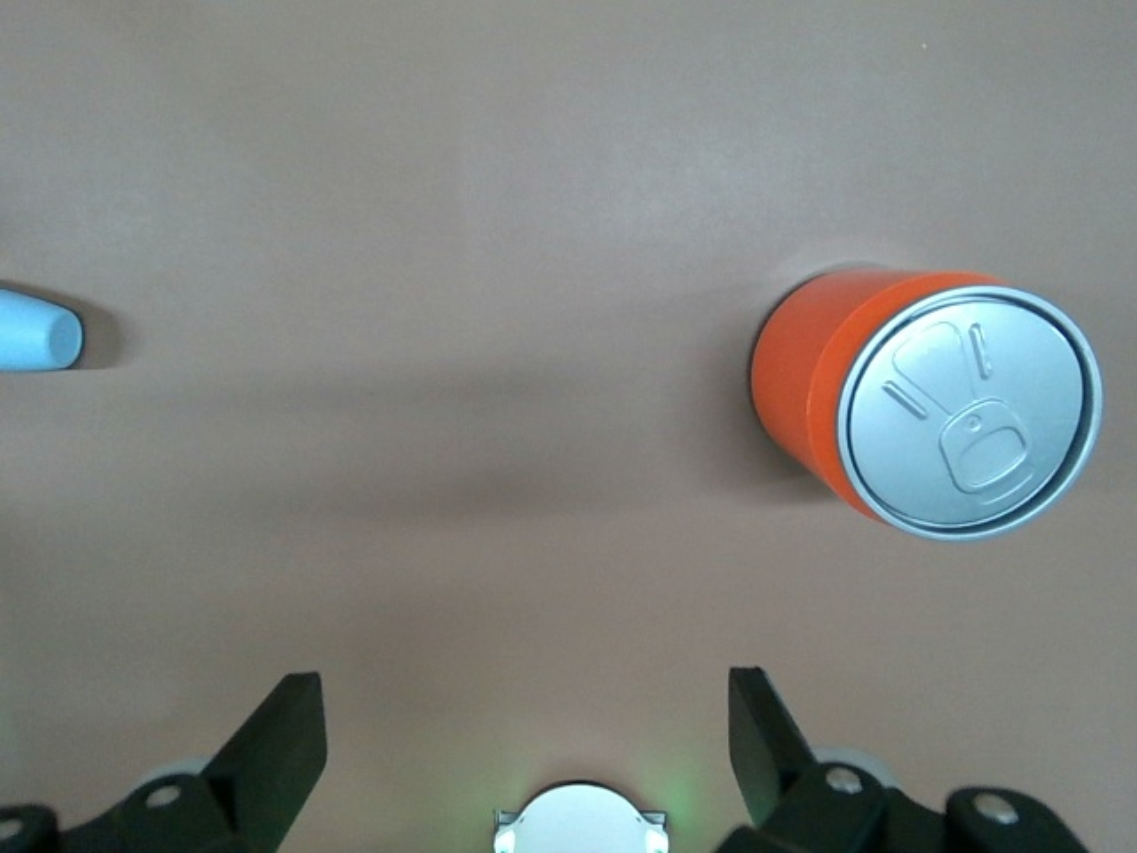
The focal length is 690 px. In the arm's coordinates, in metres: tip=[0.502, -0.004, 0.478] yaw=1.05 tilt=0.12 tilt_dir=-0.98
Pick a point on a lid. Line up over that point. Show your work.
Lid: pixel (969, 416)
Spot straight below the gripper: (582, 379)
Error right in the picture ≈ 0.251 m
Error up in the picture ≈ 0.005 m (measured in the arm's xy plane; from this camera angle, the point appears below the landing spot)
Picture right, in the arm's axes = (cos(yaw), sin(yaw)) = (cos(1.05), sin(1.05)) = (0.498, 0.867)
Picture up, in the arm's axes = (-sin(yaw), cos(yaw)) = (-0.867, 0.498)
Move = error right × picture right + error up × picture up = 0.251 × (0.498, 0.867) + 0.005 × (-0.867, 0.498) = (0.121, 0.220) m
New position = tip + move = (0.502, -0.004) + (0.121, 0.220) = (0.623, 0.216) m
Distance to move = √(0.121² + 0.220²) = 0.251 m
Already lined up (within 0.02 m)? 0.251 ≥ 0.02, so no
